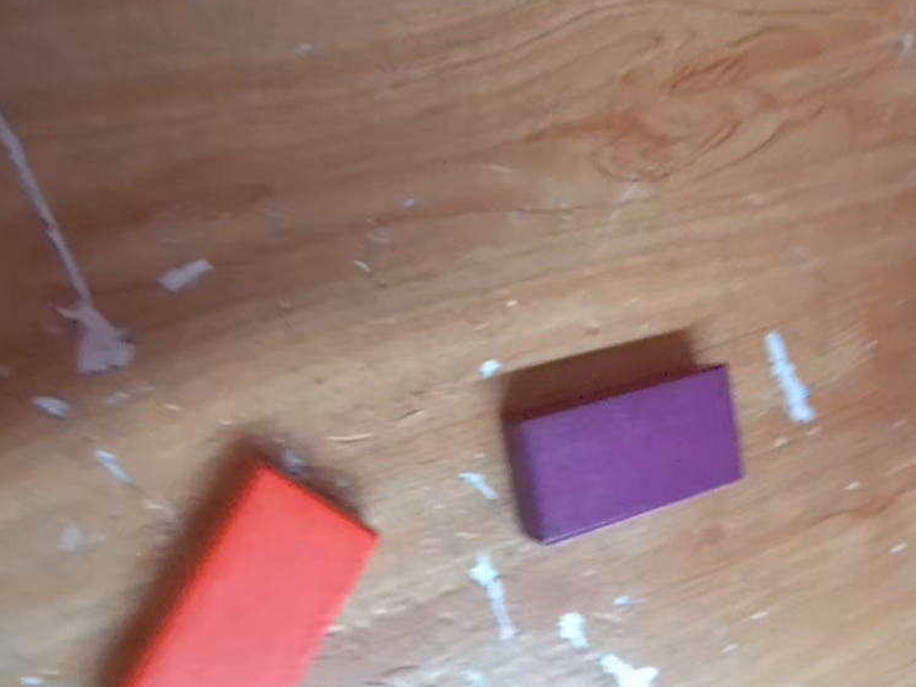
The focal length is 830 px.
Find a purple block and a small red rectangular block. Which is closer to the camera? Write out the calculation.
Purple block: pixel (626, 454), depth ≈ 19.9 cm
Small red rectangular block: pixel (223, 666), depth ≈ 16.8 cm
Compare the depths: 16.8 < 19.9
Closer: small red rectangular block
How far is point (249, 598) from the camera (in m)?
0.168
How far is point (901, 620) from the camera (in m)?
0.261
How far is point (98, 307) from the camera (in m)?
0.163
